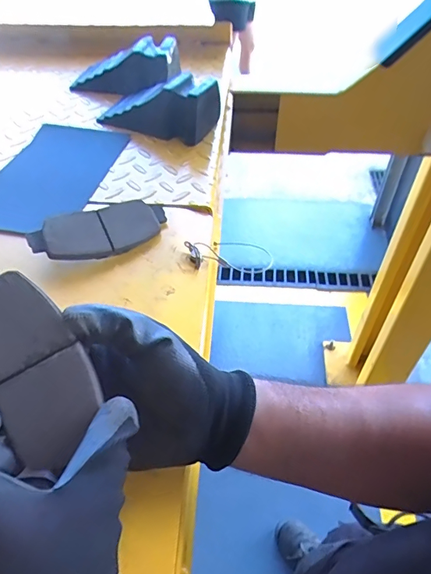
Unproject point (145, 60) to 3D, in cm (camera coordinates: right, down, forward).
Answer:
(-11.6, -37.6, 71.9)

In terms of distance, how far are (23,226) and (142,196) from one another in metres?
0.143

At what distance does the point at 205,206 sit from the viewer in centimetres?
52.3

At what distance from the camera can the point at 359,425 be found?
32.4 centimetres

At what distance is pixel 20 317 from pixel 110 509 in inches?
4.82

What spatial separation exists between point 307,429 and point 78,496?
0.174 m

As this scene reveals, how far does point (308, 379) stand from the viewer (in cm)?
183.3

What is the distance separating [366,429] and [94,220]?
1.072ft

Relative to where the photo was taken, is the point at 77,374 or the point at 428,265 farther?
the point at 428,265

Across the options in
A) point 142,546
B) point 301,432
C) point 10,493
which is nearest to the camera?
point 10,493

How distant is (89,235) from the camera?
44.6cm

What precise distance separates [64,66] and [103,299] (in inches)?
25.31

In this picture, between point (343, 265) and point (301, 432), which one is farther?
point (343, 265)

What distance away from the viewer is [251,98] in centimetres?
92.3

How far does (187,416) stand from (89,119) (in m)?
0.558

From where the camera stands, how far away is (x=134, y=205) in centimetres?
48.7

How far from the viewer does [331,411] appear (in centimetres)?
32.6

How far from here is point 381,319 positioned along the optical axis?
1.570 meters

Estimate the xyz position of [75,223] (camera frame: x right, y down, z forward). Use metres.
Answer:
(-0.144, -0.065, 0.447)

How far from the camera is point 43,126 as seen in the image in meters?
0.667

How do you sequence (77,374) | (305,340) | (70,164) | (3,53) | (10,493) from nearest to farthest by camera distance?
(10,493)
(77,374)
(70,164)
(3,53)
(305,340)

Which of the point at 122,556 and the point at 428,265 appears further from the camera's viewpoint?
the point at 428,265

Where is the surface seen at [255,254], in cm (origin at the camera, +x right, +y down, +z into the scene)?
(21.2, -17.2, 227.4)
